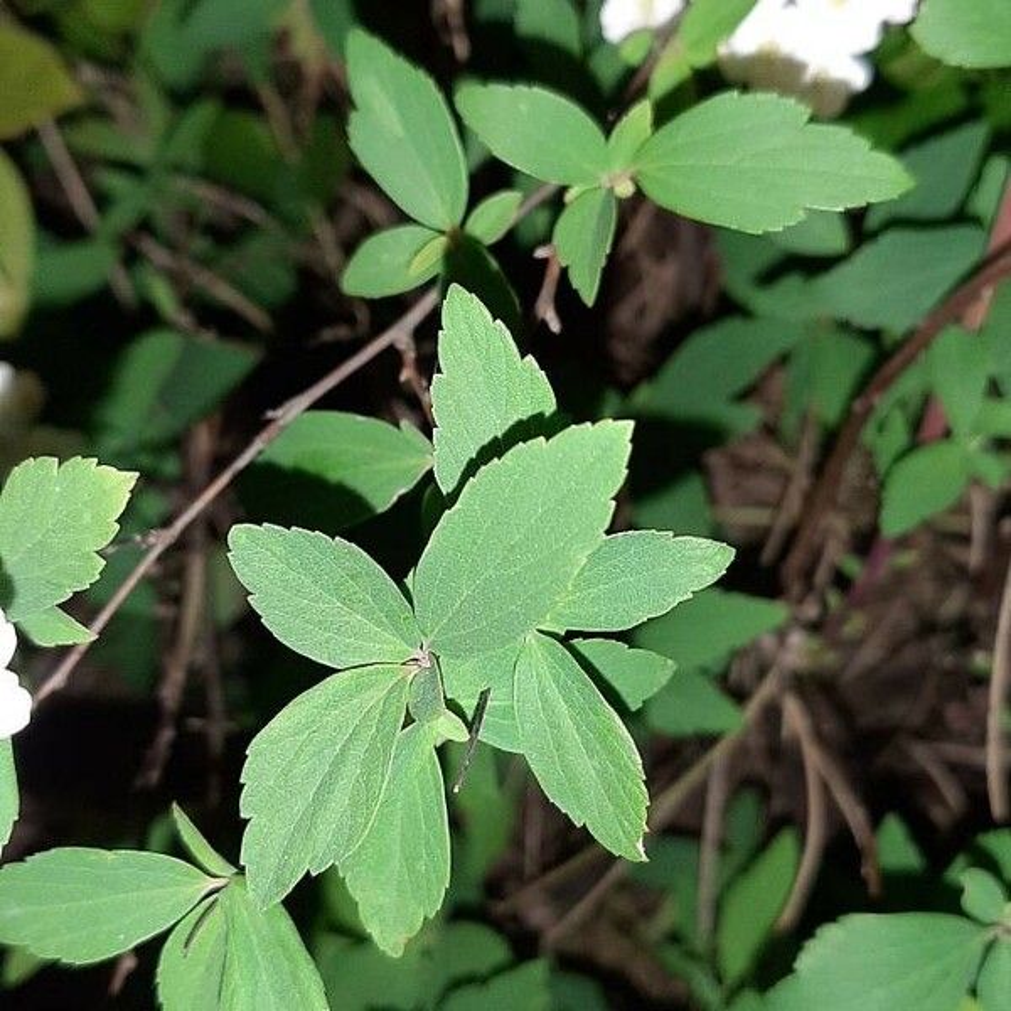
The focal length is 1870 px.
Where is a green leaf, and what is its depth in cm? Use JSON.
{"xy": [762, 165], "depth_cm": 27.0}
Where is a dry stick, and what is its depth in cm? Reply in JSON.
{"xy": [235, 470], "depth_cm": 28.5}
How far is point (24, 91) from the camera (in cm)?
35.9
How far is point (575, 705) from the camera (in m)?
0.240
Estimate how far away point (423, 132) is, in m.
0.287
